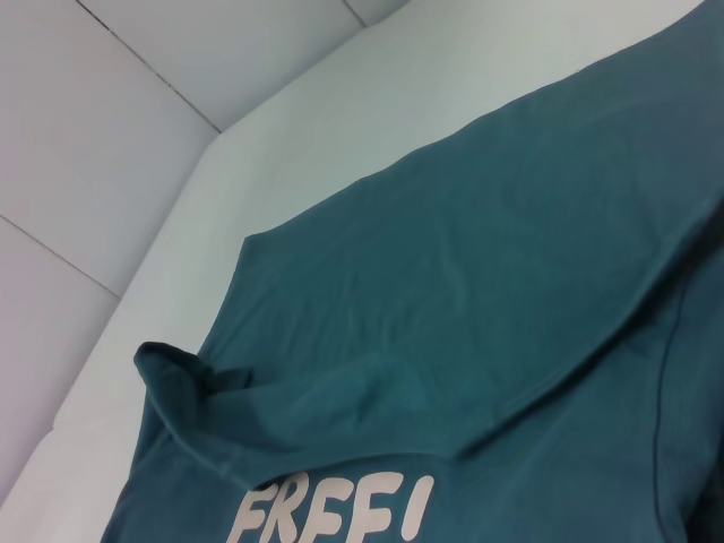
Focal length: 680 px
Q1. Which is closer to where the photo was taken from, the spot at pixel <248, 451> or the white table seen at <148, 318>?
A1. spot at pixel <248, 451>

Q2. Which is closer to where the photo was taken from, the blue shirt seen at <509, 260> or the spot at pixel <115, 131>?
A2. blue shirt seen at <509, 260>

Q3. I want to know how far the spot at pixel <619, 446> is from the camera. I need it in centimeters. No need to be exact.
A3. 31

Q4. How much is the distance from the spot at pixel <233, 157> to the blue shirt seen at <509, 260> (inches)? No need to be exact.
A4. 29

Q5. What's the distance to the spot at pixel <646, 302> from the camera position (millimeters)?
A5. 349

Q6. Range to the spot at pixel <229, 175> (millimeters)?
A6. 1043

